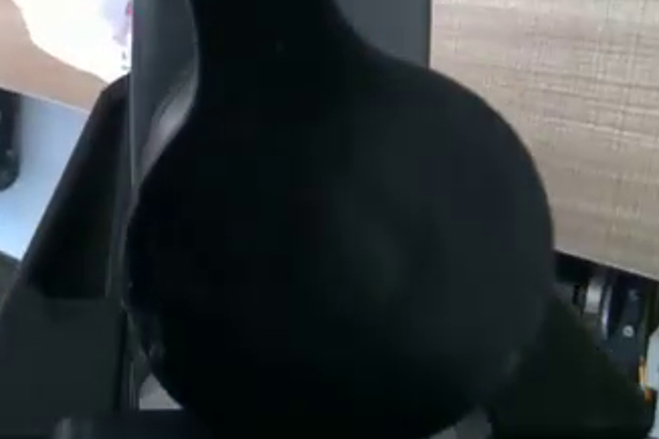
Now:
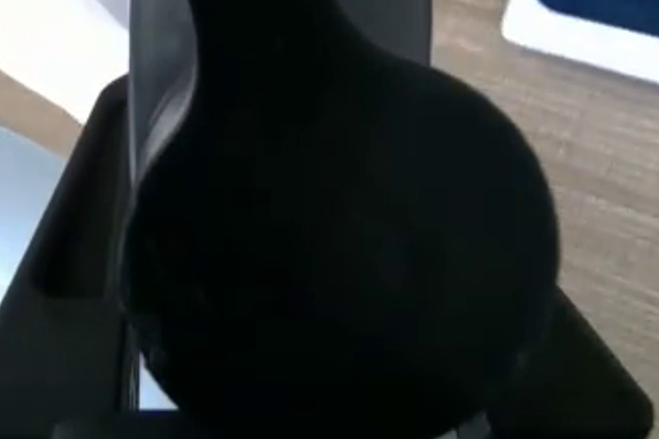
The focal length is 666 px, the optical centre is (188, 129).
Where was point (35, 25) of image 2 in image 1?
[47, 6]
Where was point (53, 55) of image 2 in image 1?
[57, 21]
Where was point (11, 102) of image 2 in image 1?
[65, 84]
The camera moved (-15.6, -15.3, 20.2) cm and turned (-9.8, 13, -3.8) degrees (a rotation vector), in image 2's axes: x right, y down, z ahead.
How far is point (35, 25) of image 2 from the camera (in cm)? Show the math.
Same point in image 1: (47, 6)
Lens distortion: small
Corrected for the turn = (47, 6) rotated by (9.8, -13, 3.8) degrees = (-120, -149)
Shift in y = -149 - 25 = -174 px
Pixels from centre = -149 - 129 = -278 px
Depth = (focal length * move down - pixels from centre * move ahead) / shift = (666 * (-15.3) - (-278) * 20.2) / (-174) = (-10189.8 - (-5615.6)) / (-174) = -4574.2 / (-174) = 26.3 cm
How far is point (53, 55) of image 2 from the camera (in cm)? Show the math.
Same point in image 1: (57, 21)
Lens distortion: small
Corrected for the turn = (57, 21) rotated by (9.8, -13, 3.8) degrees = (-108, -129)
Shift in y = -129 - 55 = -184 px
Pixels from centre = -129 - 129 = -258 px
Depth = (focal length * move down - pixels from centre * move ahead) / shift = (666 * (-15.3) - (-258) * 20.2) / (-184) = (-10189.8 - (-5211.6)) / (-184) = -4978.2 / (-184) = 27.1 cm
